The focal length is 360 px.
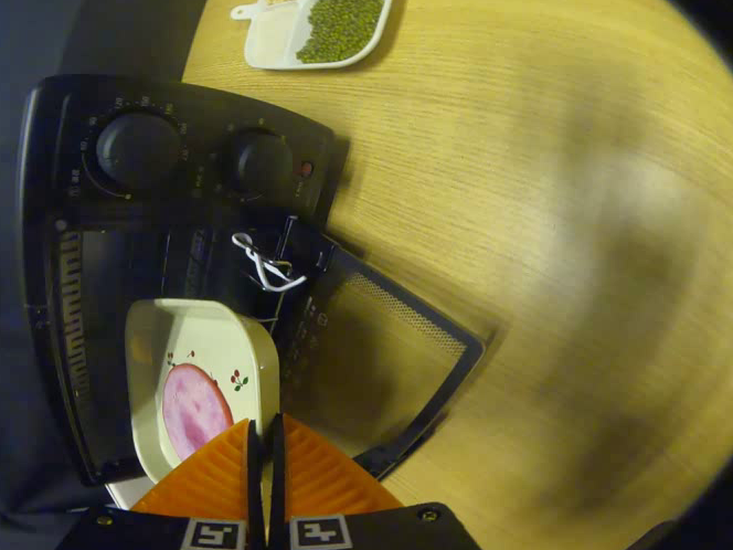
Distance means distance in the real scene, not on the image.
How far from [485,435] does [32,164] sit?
0.749ft

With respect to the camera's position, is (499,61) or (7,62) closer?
(499,61)

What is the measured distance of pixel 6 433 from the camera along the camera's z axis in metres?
0.284

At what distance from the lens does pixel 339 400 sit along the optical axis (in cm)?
20.5

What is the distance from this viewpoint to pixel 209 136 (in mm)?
122

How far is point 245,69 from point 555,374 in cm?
31.0

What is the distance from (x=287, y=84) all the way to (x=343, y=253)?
143mm

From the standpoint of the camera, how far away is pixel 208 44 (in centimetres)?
27.4

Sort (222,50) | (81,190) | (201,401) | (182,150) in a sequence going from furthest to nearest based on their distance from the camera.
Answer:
(222,50) > (201,401) > (182,150) > (81,190)

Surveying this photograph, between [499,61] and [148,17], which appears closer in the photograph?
[499,61]

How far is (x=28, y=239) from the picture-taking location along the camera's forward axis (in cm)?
8.3

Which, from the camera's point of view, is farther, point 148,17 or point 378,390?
point 148,17

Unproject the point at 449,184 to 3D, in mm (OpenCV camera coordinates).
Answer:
(40, -45, 154)

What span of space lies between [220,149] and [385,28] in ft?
0.415

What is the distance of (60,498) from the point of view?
0.346 meters

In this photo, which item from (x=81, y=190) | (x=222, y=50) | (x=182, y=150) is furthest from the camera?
(x=222, y=50)

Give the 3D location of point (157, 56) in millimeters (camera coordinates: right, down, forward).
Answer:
(-227, -311, 300)

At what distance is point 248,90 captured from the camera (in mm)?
234

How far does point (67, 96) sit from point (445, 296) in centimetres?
17.8

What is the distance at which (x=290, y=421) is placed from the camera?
4.91 inches

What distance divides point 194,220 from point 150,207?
0.022 metres

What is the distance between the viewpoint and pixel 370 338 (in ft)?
0.612

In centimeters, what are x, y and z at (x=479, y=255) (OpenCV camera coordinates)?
(5.0, -0.9, 14.9)
